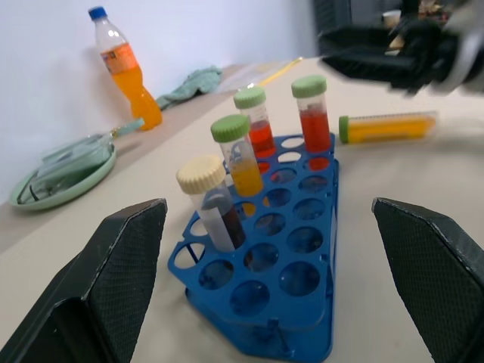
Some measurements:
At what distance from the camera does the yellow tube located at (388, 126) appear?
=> It's 381 mm away.
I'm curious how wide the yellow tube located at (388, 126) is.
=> That'd be about 33 mm.
